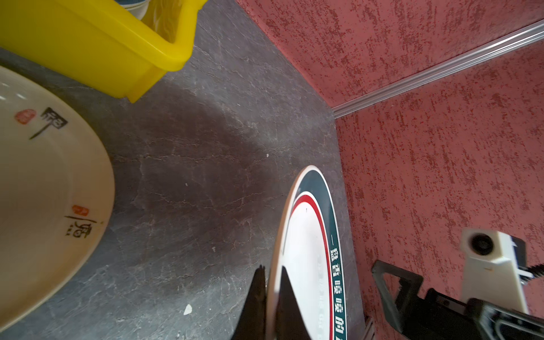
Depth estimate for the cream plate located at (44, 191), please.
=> Estimated at 13.4 cm.
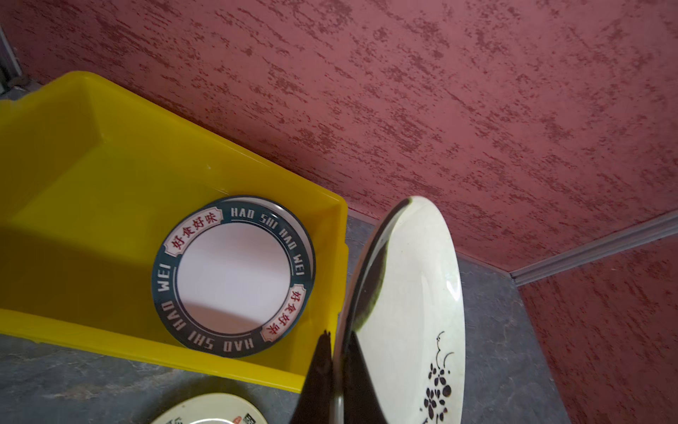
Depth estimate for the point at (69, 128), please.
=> Estimated at 27.8 cm.
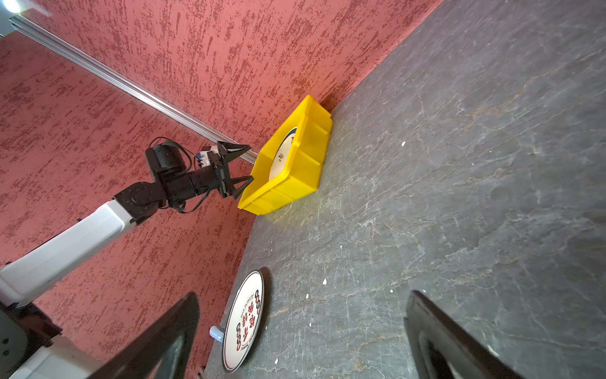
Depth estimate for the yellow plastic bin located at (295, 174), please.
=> Estimated at 47.7 cm.
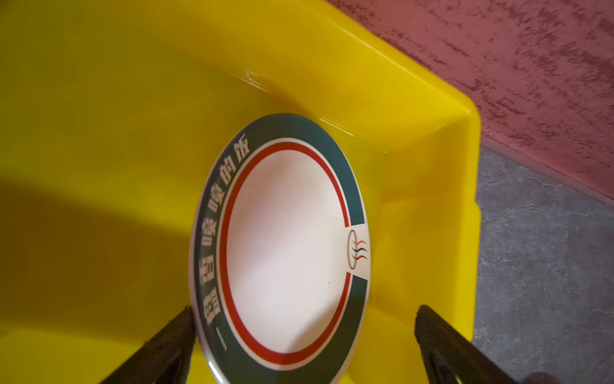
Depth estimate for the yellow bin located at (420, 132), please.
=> Estimated at 20.8 cm.
